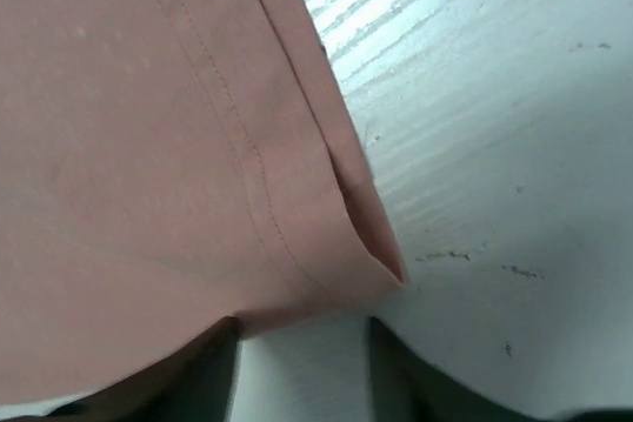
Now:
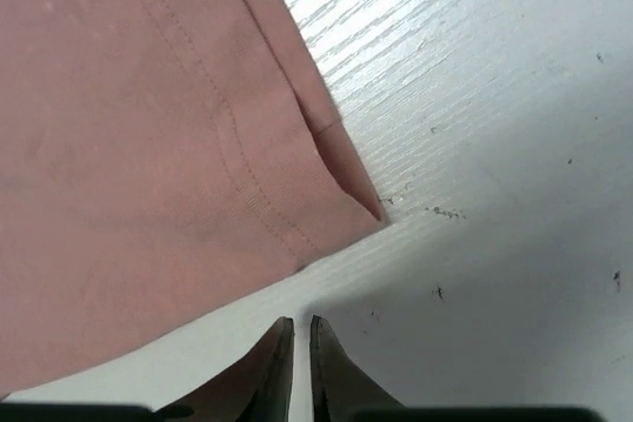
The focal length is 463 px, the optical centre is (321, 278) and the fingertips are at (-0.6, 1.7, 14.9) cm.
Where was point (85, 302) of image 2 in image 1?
[96, 330]
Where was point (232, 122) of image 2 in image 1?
[261, 172]
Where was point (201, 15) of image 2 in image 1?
[240, 62]
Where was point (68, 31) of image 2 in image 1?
[100, 59]
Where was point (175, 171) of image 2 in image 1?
[198, 214]
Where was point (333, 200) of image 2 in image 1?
[358, 261]
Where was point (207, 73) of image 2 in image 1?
[240, 119]
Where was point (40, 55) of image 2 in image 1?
[68, 81]
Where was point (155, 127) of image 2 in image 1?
[181, 167]
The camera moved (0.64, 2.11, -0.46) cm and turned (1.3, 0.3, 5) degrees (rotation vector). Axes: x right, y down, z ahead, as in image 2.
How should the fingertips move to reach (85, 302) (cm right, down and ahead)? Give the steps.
Match in image 1: (96, 330)
Lens distortion: small
Without the rotation = (96, 330) rotated by (-1.3, -0.3, -5) degrees = (98, 360)
Parallax in y = 360 - 302 = 58 px
Pixels from centre = 360 - 278 = 82 px
Depth = (focal length × move down - pixels from centre × move ahead) / parallax = (463 × 2.11 - 82 × (-0.46)) / 58 = (976.93 - (-37.72)) / 58 = 1014.65 / 58 = 17.5 cm
Right of the camera = (x - centre x) × depth / focal length = (85 - 321) × 17.5 / 463 = -8.9 cm
Down from the camera = (y - centre y) × depth / focal length = (302 - 278) × 17.5 / 463 = 0.9 cm
Offset = (right, down, depth) - fingertips = (-8.9, 0.9, 17.5) - (-0.6, 1.7, 14.9) = (-8.3, -0.8, 2.6) cm
Would closing now pinch that exact spot? no
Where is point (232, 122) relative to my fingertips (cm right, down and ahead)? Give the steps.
Match in image 1: (261, 172)
Lens distortion: small
Without the rotation = (261, 172) rotated by (-1.3, -0.3, -5) degrees = (250, 189)
Parallax in y = 189 - 122 = 67 px
Pixels from centre = 189 - 278 = -89 px
Depth = (focal length × move down - pixels from centre × move ahead) / parallax = (463 × 2.11 - (-89) × (-0.46)) / 67 = (976.93 - 40.94) / 67 = 935.99 / 67 = 14.0 cm
Right of the camera = (x - centre x) × depth / focal length = (232 - 321) × 14.0 / 463 = -2.7 cm
Down from the camera = (y - centre y) × depth / focal length = (122 - 278) × 14.0 / 463 = -4.7 cm
Offset = (right, down, depth) - fingertips = (-2.7, -4.7, 14.0) - (-0.6, 1.7, 14.9) = (-2.1, -6.4, -0.9) cm
Would closing now pinch that exact spot? no
